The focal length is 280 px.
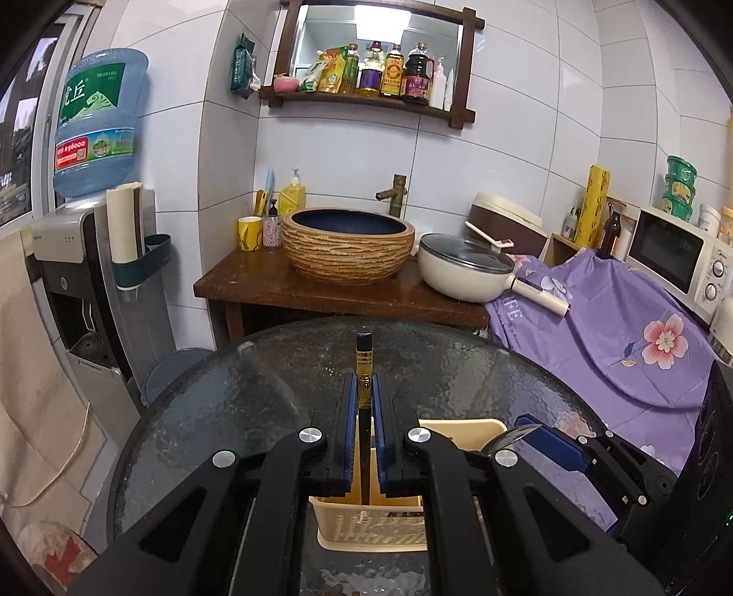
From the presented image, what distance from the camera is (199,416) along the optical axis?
0.32m

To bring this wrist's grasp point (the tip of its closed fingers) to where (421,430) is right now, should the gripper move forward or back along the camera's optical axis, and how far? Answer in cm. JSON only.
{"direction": "back", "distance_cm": 4.9}

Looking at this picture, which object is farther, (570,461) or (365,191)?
(365,191)

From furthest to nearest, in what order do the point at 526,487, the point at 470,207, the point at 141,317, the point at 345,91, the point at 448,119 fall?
the point at 470,207 > the point at 448,119 > the point at 345,91 > the point at 141,317 > the point at 526,487

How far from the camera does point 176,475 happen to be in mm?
233

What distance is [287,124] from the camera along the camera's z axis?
2.771 feet

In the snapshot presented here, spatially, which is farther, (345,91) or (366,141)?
(366,141)

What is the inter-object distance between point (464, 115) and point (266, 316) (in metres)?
0.97

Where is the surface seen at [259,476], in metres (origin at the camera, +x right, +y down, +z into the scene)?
(-0.030, 0.047, 0.065)

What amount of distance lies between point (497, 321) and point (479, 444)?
1.863 feet

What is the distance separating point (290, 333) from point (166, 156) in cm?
59.5

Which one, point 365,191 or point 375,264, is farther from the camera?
point 365,191

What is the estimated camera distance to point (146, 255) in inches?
19.50

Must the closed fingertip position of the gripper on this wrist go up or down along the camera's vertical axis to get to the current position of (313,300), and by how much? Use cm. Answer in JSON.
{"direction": "up", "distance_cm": 5.5}

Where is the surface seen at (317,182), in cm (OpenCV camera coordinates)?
(-17.9, -46.7, 95.8)

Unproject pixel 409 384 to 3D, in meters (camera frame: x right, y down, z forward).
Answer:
(0.071, 0.125, 0.447)

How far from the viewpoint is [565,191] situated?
94.4 cm

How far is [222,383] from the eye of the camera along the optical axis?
1.267 ft

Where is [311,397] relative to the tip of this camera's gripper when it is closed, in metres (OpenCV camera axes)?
(-0.080, 0.096, 0.266)

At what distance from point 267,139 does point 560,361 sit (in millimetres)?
1205

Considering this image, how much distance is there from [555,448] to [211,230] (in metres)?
0.87

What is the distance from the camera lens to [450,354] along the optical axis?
1.744ft

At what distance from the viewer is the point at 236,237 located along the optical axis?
885 millimetres

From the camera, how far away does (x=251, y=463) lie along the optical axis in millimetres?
70

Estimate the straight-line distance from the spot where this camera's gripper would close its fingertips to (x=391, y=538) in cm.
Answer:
16.9

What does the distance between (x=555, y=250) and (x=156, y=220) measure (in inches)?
59.57

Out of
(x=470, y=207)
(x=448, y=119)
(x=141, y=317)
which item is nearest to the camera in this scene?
(x=141, y=317)
